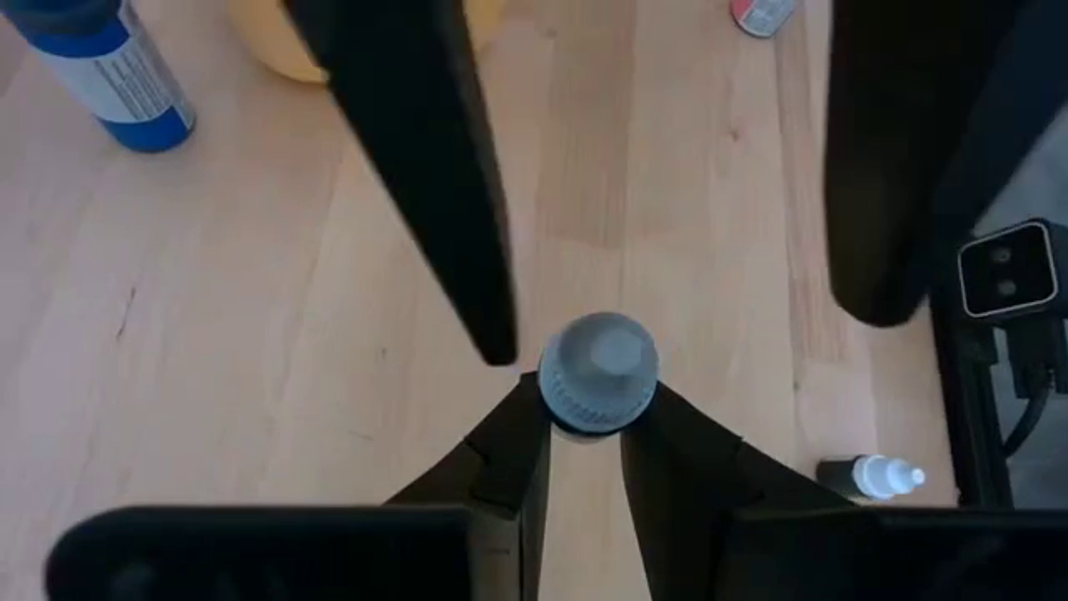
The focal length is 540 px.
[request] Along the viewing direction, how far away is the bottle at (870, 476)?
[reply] 22.8 cm
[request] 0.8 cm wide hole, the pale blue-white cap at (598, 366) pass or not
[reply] no
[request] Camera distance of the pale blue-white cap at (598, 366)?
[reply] 7.5 cm
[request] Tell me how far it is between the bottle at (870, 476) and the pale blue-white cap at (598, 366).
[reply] 21.2 cm
